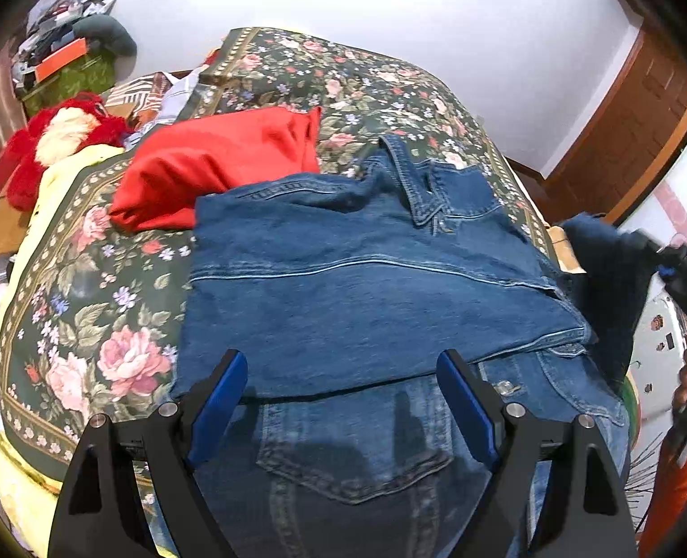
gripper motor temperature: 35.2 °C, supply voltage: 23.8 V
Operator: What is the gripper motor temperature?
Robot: The gripper motor temperature is 35.2 °C.
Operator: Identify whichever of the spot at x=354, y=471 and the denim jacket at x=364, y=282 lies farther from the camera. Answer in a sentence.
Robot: The denim jacket lies farther out.
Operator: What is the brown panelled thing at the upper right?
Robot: a door
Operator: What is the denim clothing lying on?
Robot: a floral bedspread
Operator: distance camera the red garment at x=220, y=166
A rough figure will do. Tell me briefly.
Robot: 9 in.
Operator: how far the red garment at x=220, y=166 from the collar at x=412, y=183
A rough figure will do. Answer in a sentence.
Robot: It comes to 8 in.
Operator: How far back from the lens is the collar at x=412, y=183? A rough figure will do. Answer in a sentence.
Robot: The camera is 11 in from the collar at x=412, y=183.
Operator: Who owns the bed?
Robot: can't tell from the photo
